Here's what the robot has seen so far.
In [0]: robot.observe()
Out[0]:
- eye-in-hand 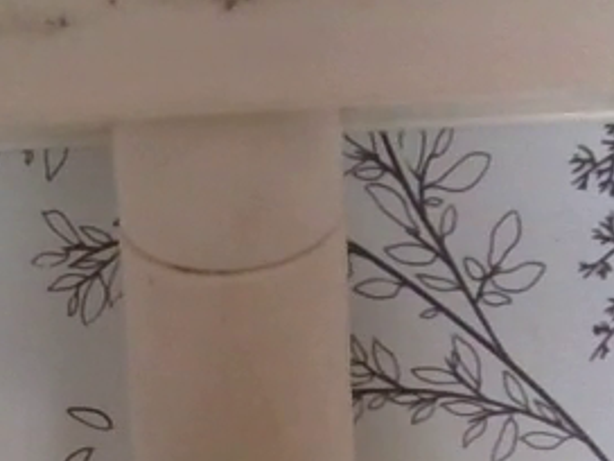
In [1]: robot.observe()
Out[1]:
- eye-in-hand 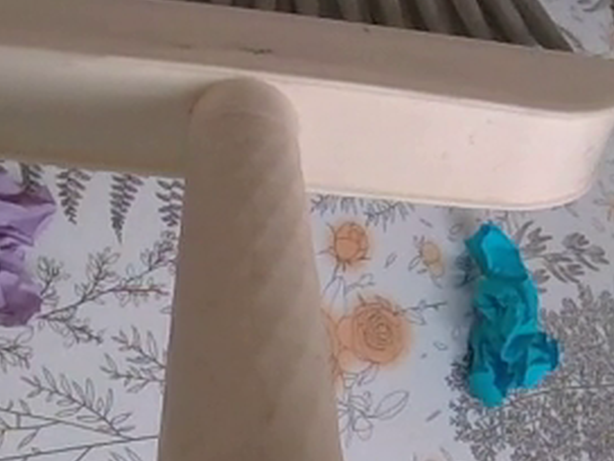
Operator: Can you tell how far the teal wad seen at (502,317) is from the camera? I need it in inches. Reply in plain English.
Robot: Somewhere near 14.9 inches.
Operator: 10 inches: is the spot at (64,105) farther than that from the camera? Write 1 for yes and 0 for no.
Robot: 0
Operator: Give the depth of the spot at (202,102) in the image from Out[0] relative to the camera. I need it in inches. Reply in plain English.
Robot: 2.6 inches from the camera.
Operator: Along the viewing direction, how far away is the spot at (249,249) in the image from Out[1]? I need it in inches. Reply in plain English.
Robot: 4.7 inches, roughly.
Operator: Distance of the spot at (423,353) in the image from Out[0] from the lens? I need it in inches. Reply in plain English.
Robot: It's about 3.6 inches away.
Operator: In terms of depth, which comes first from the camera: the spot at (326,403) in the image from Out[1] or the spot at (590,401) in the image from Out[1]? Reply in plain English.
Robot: The spot at (326,403) in the image from Out[1] is nearer.
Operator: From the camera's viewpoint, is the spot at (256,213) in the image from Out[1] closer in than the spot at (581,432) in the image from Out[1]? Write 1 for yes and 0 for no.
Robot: 1
